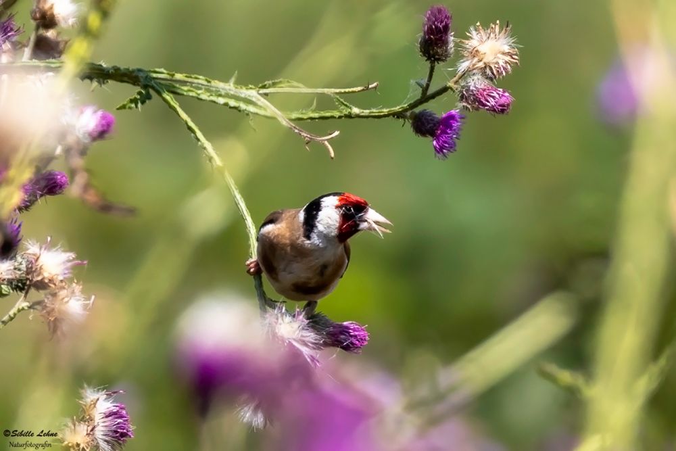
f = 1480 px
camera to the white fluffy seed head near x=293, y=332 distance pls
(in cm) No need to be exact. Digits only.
56

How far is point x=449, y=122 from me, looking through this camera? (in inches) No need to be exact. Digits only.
23

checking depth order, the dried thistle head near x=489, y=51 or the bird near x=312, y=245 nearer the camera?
dried thistle head

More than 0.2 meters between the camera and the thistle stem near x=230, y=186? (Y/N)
Y.

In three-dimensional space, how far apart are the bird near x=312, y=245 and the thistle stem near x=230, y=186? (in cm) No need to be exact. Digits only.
22

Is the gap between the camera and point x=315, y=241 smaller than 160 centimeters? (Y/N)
Y.

